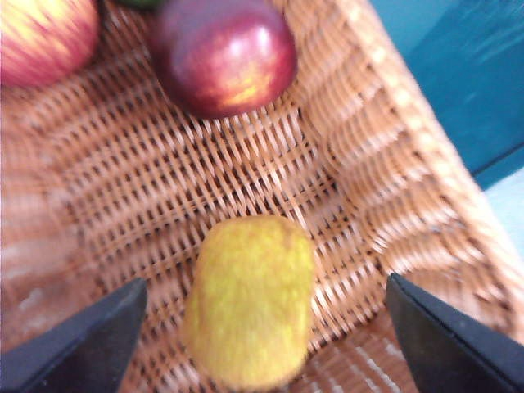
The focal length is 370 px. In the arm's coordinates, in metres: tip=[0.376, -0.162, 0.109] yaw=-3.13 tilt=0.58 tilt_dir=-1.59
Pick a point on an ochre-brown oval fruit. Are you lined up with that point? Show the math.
Ochre-brown oval fruit: at (250, 299)
Spot straight below the gripper: (270, 285)
Gap right in the image ≈ -0.007 m
Gap up in the image ≈ -0.005 m
Image right, in the arm's axes = (cos(yaw), sin(yaw)) = (cos(-3.13), sin(-3.13)) = (-1.000, -0.012)
Image up, in the arm's axes = (-sin(yaw), cos(yaw)) = (0.012, -1.000)
Move = gap right × image right + gap up × image up = -0.007 × (-1.000, -0.012) + (-0.005) × (0.012, -1.000) = (0.007, 0.005) m
New position = tip + move = (0.376, -0.162) + (0.007, 0.005) = (0.383, -0.157) m
Length of the move = √(0.007² + 0.005²) = 0.009 m
Lined up (within 0.02 m)? 0.009 < 0.02, so yes
